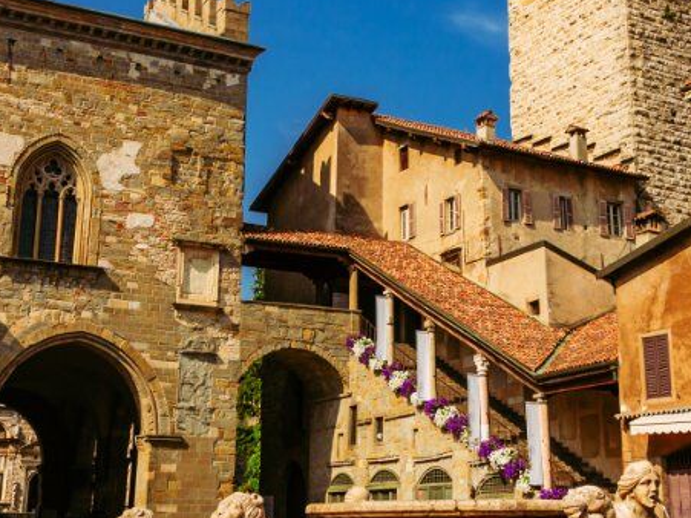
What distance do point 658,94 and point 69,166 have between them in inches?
738

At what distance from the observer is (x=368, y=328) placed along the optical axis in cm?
3016

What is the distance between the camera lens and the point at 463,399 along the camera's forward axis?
27469mm

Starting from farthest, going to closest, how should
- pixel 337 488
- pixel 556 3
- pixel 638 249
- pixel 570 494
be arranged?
pixel 556 3 > pixel 337 488 > pixel 638 249 > pixel 570 494

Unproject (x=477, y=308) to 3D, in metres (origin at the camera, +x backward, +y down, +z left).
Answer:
(-28.83, 1.22, -3.33)

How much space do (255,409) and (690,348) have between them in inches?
416

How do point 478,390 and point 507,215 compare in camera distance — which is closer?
point 478,390

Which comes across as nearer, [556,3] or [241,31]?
[241,31]

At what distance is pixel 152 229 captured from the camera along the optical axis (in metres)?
26.8

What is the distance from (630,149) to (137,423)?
56.4 ft

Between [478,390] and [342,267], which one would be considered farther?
[342,267]

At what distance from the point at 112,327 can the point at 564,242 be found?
550 inches

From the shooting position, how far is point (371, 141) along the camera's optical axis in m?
36.9

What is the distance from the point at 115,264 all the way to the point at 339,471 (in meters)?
7.64

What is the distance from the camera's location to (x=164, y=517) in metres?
25.6

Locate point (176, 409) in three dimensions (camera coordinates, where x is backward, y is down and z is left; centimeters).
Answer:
(-2629, 337, 380)

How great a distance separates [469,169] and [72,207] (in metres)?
11.8

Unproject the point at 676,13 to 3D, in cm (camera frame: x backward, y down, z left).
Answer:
(-3637, -804, -1083)

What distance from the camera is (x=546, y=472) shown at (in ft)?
81.2

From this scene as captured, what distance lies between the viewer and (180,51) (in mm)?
27834

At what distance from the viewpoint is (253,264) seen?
102 feet

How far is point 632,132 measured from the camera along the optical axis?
3461 cm

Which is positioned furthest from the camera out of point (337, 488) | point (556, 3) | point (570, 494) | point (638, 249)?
point (556, 3)
